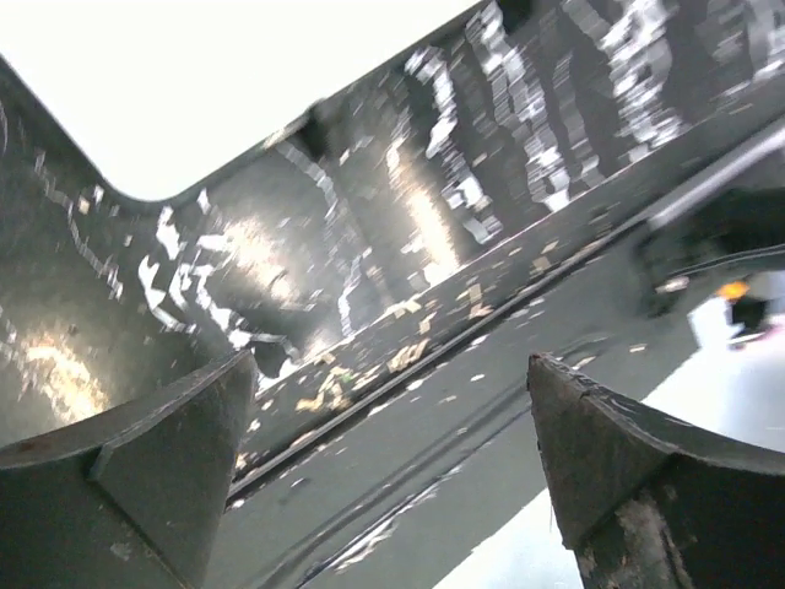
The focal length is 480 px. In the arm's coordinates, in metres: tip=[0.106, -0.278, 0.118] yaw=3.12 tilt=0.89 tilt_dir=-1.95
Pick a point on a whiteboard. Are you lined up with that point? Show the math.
Whiteboard: at (164, 88)
Where the gripper would land if lowered straight down: (305, 324)
Gap right in the image ≈ -0.065 m
Gap up in the image ≈ 0.097 m
Image right, in the arm's axes = (cos(yaw), sin(yaw)) = (cos(3.12), sin(3.12)) = (-1.000, 0.022)
Image up, in the arm's axes = (-sin(yaw), cos(yaw)) = (-0.022, -1.000)
Move = gap right × image right + gap up × image up = -0.065 × (-1.000, 0.022) + 0.097 × (-0.022, -1.000) = (0.063, -0.098) m
New position = tip + move = (0.106, -0.278) + (0.063, -0.098) = (0.169, -0.376) m
Length of the move = √(0.063² + (-0.098)²) = 0.117 m
Lined up (within 0.02 m)? 0.117 ≥ 0.02, so no
